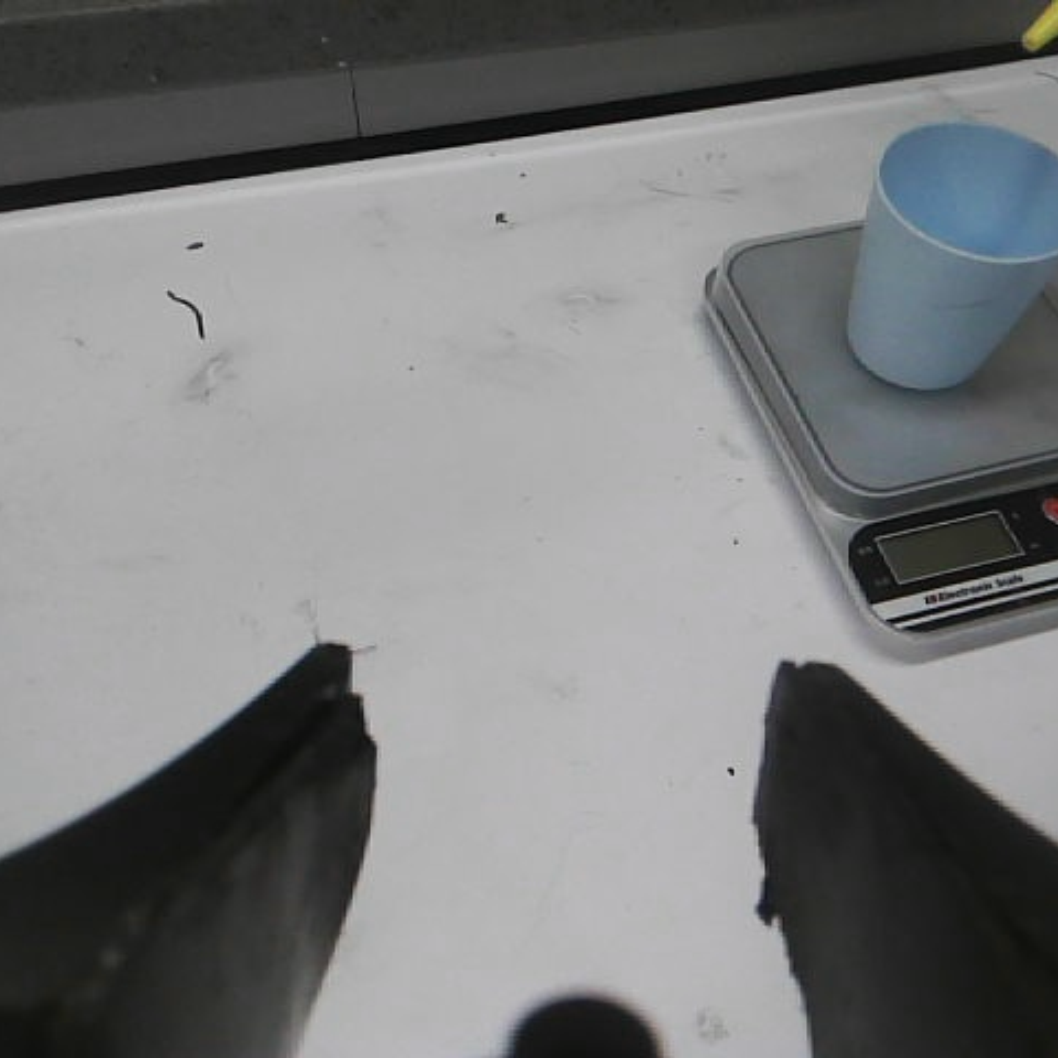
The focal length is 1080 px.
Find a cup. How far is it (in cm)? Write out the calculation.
Pixel: (975, 214)
Edges: (872, 194), (1025, 309)
Apparent span = √((1025 - 872)² + (309 - 194)²) = 191 px
Physical span ≈ 7.2 cm
Depth = focal length × physical span / apparent span = 1080 × 7.2 / 191 = 40.7 cm
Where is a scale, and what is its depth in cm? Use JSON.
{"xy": [990, 508], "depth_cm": 42.6}
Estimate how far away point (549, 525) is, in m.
0.437
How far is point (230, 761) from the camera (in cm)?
8.9
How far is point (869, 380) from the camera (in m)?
0.441
